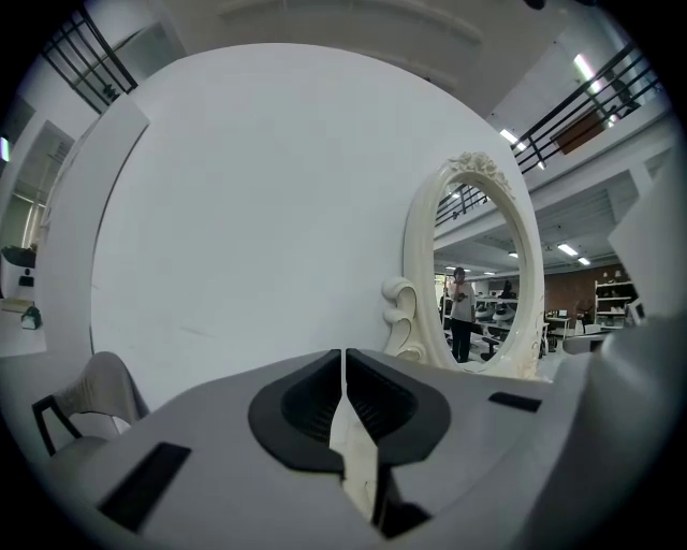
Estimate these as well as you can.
Quick one: depth of the point at (193, 302)?
1: 3.0 centimetres
2: 6.3 centimetres
3: 13.5 centimetres
4: 28.9 centimetres
=> 4
Find the real distance, not the image one, between the point at (395, 257) and the point at (253, 208).
1: 69.1 centimetres
2: 33.2 centimetres
=> 2
does the point at (303, 367) sit closer to the lens than the point at (330, 208) does
1: No
2: Yes
=> 2
Estimate depth: the point at (395, 257).
1: 34.3 centimetres
2: 49.6 centimetres
=> 1
How far into the scene is the point at (236, 155), counting from the camera?
1: 13.0 centimetres
2: 8.2 centimetres
3: 32.7 centimetres
4: 20.6 centimetres
=> 3
